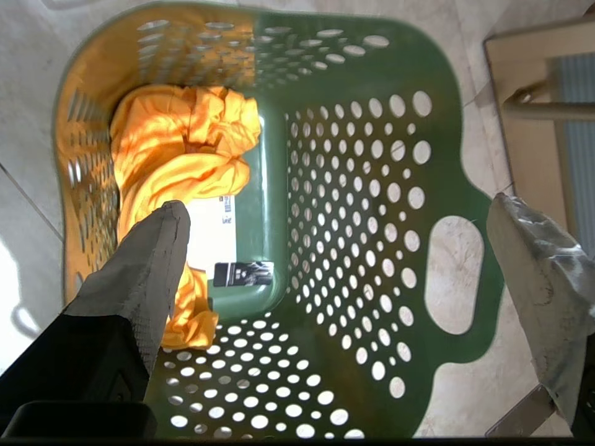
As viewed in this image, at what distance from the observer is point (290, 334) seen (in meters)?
0.588

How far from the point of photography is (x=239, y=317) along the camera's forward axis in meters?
0.634

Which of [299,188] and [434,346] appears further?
[299,188]

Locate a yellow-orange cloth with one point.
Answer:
(181,148)

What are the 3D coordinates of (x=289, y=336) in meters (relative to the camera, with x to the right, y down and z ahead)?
(-0.012, 0.165, 0.584)

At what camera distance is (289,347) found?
22.11 inches

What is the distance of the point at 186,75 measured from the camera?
0.483 meters

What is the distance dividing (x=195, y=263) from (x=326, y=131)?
0.905 feet

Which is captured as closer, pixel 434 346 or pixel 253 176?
pixel 434 346

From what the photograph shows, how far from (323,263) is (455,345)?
220 mm

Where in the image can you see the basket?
[354,186]

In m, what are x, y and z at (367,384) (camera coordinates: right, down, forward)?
(0.082, 0.188, 0.464)

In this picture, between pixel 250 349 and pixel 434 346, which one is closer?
pixel 434 346

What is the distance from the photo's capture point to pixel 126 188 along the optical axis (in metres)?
0.510

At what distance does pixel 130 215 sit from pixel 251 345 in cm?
24.2

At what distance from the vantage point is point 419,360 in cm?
40.9

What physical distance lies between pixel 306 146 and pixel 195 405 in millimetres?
350

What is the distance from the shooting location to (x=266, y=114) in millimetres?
594

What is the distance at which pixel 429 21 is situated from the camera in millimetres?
725
